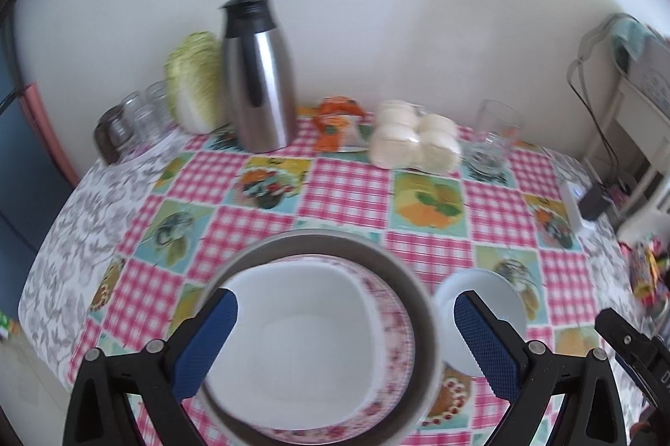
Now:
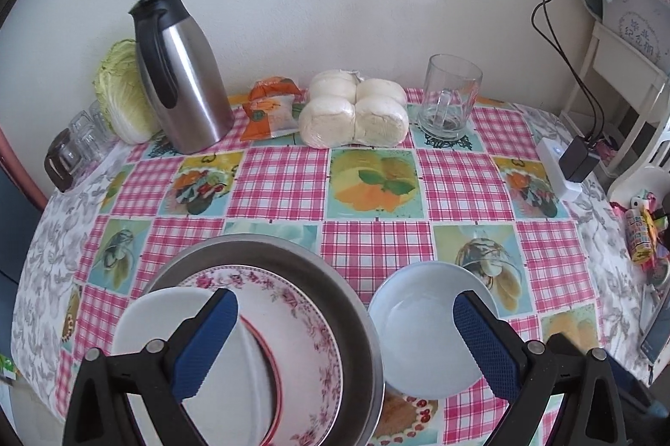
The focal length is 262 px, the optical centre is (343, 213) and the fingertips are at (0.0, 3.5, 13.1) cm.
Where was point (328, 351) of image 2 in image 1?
[400, 332]
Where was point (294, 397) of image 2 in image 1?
[361, 374]
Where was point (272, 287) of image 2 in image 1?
[353, 276]
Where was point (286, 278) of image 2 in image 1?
[367, 270]
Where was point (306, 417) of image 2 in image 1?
[372, 390]
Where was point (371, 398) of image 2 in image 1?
[433, 375]
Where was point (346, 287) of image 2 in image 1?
[417, 283]
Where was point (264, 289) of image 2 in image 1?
[345, 277]
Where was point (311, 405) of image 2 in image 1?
[377, 379]
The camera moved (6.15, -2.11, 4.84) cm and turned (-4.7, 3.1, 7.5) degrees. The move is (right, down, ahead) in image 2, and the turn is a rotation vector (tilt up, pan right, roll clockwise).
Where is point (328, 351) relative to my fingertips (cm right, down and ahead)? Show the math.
Same point in image 1: (400, 332)
Lens distortion: too large to triangulate
Depth by eye ≈ 17.4 cm
Right of the camera ≈ -1.1 cm
Down from the camera ≈ 10.2 cm
From the fingertips = (right, down, depth) - fingertips = (-1.1, 10.2, 17.4) - (0.0, 3.5, 13.1) = (-1.1, 6.7, 4.3) cm
Would the fingertips close on that exact spot? no
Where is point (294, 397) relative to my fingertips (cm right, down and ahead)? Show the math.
Same point in image 1: (361, 374)
Lens distortion: too large to triangulate
Depth by eye ≈ 17.0 cm
Right of the camera ≈ -3.9 cm
Down from the camera ≈ 14.8 cm
From the fingertips = (right, down, depth) - fingertips = (-3.9, 14.8, 17.0) - (0.0, 3.5, 13.1) = (-3.9, 11.3, 3.9) cm
Would the fingertips close on that exact spot? no
